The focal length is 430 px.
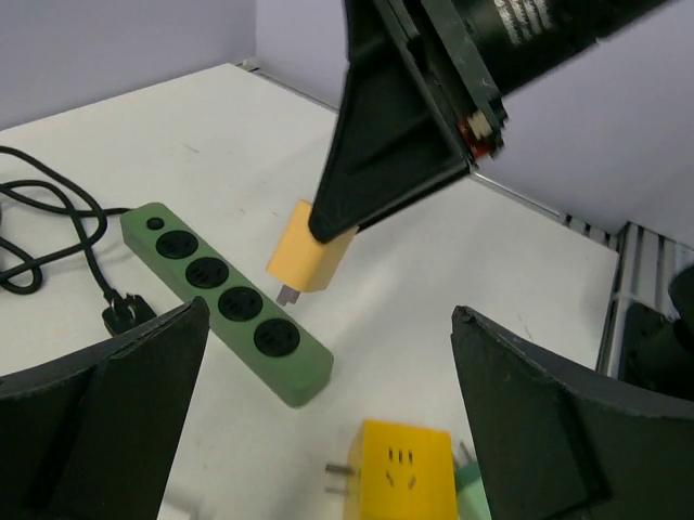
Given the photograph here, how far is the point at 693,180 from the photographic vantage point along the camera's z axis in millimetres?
551

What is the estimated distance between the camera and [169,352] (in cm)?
11.8

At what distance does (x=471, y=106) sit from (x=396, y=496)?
214mm

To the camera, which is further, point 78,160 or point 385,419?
point 78,160

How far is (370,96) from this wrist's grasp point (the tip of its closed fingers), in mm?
100

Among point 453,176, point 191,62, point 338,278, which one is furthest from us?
point 191,62

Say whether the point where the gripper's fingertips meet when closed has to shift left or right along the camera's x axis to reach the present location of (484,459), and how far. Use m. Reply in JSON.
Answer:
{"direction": "right", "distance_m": 0.043}

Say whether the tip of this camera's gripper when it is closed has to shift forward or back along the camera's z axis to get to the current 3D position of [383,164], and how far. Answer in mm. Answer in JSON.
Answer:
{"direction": "forward", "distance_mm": 40}

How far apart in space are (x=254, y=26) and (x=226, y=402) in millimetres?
701

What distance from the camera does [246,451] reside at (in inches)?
11.93

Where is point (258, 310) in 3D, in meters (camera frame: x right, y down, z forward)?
(-0.072, 0.040, 0.354)

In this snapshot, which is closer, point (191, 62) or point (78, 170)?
point (78, 170)

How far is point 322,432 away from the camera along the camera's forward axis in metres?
0.32

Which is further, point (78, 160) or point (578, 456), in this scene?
point (78, 160)

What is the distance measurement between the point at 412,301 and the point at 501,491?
0.34 m

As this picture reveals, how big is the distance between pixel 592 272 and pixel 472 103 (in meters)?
0.44

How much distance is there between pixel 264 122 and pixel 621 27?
52.0cm

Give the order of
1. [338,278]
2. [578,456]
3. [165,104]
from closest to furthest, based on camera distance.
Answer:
[578,456]
[338,278]
[165,104]

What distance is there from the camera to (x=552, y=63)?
184 millimetres

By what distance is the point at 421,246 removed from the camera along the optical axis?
498 millimetres

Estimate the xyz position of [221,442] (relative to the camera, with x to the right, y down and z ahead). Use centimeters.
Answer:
(-8.9, 13.0, 30.4)

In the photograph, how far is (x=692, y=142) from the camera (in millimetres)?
530

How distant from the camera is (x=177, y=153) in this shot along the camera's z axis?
53.5cm

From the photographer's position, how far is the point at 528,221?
57.8cm

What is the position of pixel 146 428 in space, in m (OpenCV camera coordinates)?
(-0.050, 0.041, 0.105)

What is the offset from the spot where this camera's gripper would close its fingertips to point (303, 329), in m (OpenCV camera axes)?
(-0.029, 0.038, 0.201)

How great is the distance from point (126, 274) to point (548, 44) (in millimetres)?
373
